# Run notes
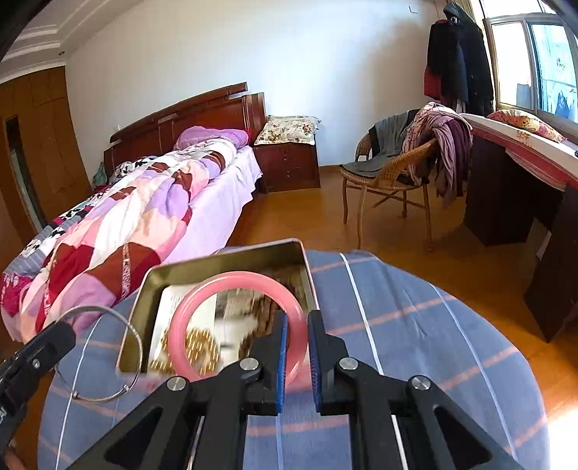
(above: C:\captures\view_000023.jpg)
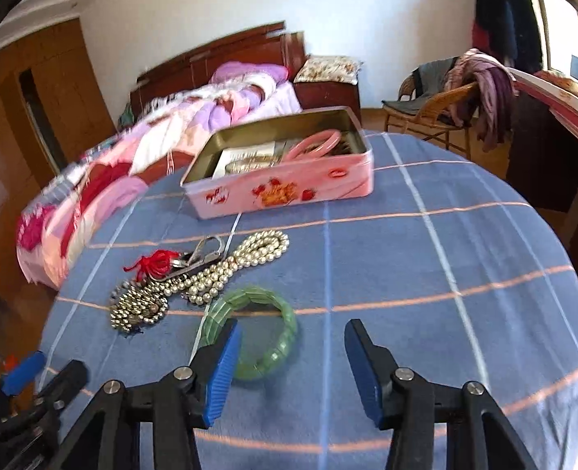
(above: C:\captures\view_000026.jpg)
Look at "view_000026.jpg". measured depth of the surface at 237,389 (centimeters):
12.7
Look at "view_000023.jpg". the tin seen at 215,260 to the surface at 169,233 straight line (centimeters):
53.0
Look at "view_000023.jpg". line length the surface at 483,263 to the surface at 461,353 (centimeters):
123.7
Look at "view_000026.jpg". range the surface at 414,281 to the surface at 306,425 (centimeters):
11.7
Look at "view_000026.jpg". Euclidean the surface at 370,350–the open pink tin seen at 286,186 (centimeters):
18.2
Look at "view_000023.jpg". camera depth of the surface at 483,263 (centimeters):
98.1
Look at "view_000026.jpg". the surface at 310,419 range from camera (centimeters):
10.6
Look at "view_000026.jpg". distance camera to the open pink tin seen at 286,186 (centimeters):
23.8
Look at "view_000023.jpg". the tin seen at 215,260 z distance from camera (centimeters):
26.9
